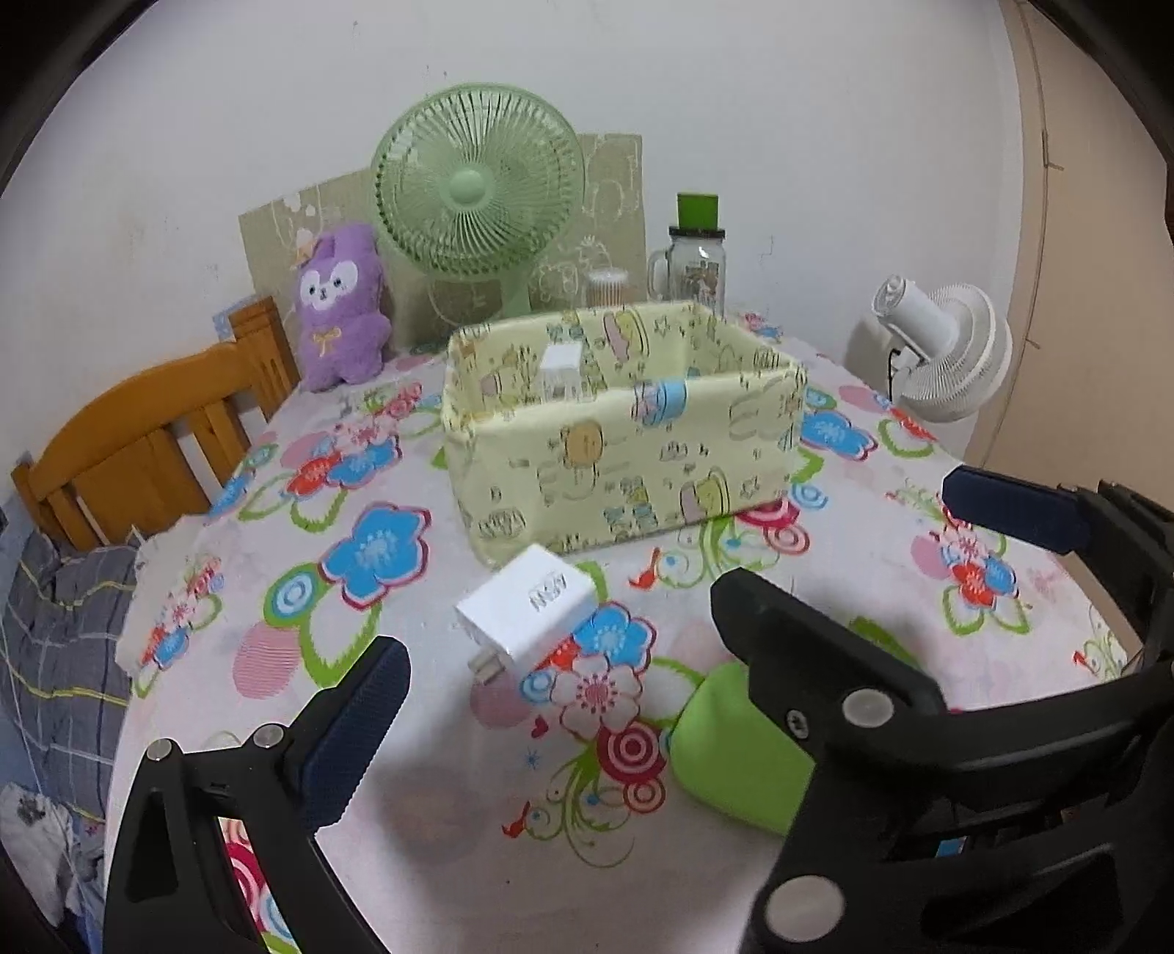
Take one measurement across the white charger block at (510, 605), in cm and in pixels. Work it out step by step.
True size ≈ 4.7 cm
Opposite edges: (487, 580), (552, 650)
Apparent size = √((552 - 487)² + (650 - 580)²) = 96 px
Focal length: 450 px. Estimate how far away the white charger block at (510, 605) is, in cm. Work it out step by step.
Distance = focal length × true size / apparent size = 450 × 4.7 / 96 = 22.0 cm
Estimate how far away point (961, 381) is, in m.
0.54
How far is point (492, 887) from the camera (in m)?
0.13
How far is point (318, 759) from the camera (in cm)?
6.3
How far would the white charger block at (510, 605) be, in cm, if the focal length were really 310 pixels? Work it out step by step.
Distance = focal length × true size / apparent size = 310 × 4.7 / 96 = 15.2 cm
